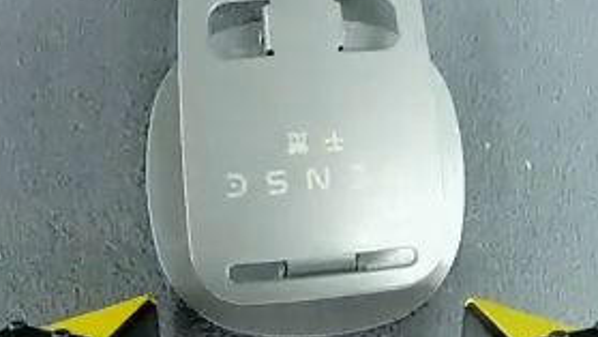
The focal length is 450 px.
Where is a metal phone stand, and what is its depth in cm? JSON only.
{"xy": [305, 179], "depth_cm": 9.6}
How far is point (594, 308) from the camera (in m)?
0.12
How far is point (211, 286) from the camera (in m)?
0.09
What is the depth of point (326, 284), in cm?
9.6
